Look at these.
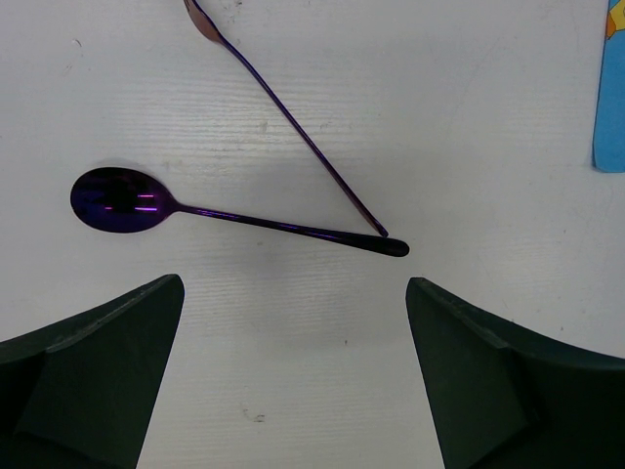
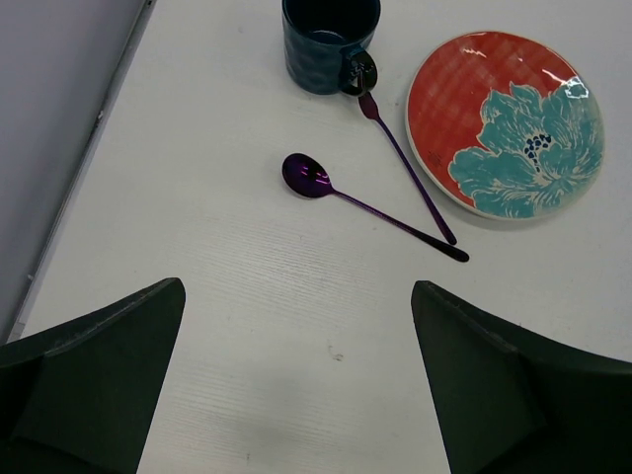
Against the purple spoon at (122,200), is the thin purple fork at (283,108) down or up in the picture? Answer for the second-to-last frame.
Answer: up
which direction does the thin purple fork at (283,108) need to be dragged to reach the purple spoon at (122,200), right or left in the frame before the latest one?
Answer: left
